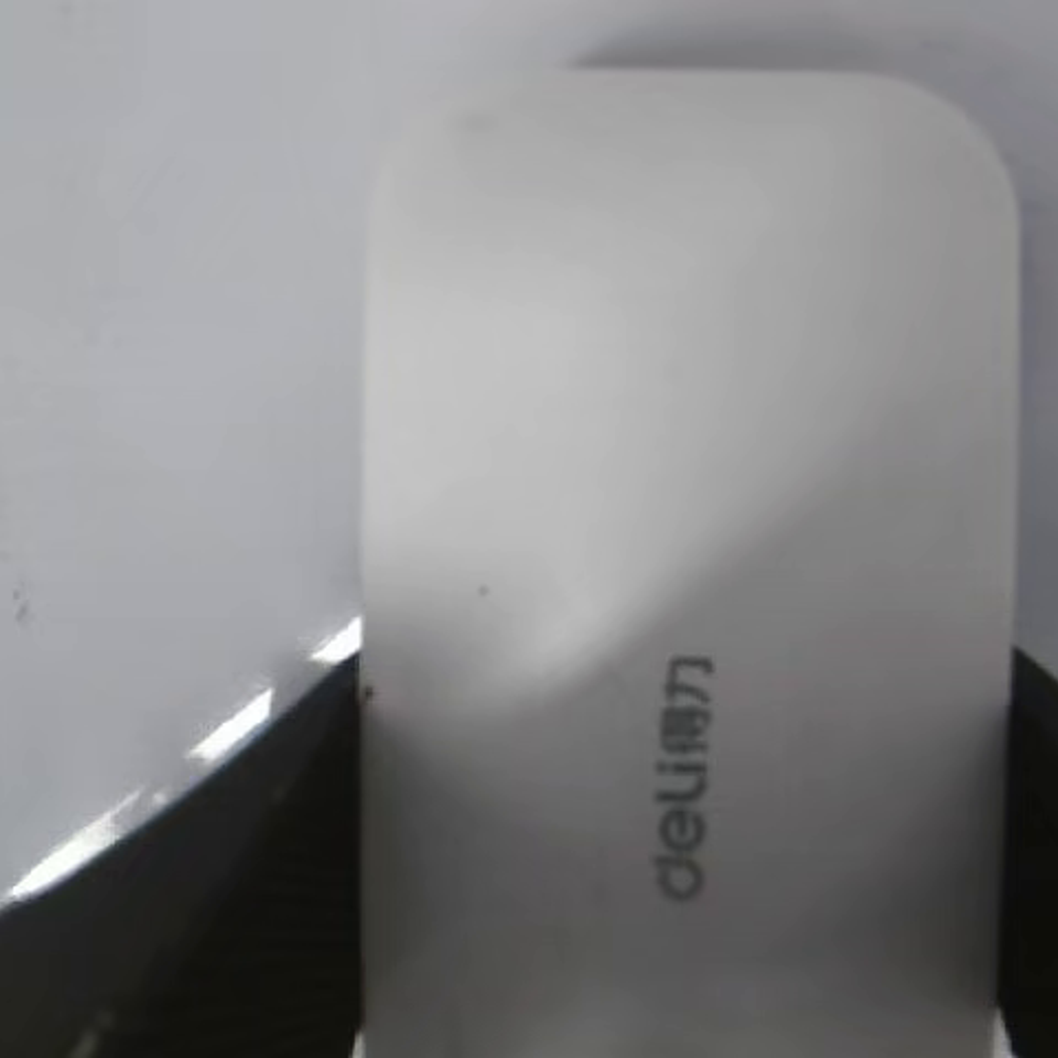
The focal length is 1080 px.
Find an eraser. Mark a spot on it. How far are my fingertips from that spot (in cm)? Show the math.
Where the fingertips would meet: at (677, 715), depth ≈ 12.1 cm
Eraser: at (684, 554), depth ≈ 10.3 cm
Forward = object depth − fingertip depth = 10.3 − 12.1 = -1.8 cm
Right of the fingertips ≈ 0.1 cm
Down from the fingertips ≈ -1.9 cm
Total distance = √(forward² + right² + down²) = √((-1.8)² + 0.1² + (-1.9)²) = 2.6 cm
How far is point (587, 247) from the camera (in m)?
0.10
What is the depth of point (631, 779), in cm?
10.3
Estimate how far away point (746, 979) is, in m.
0.10
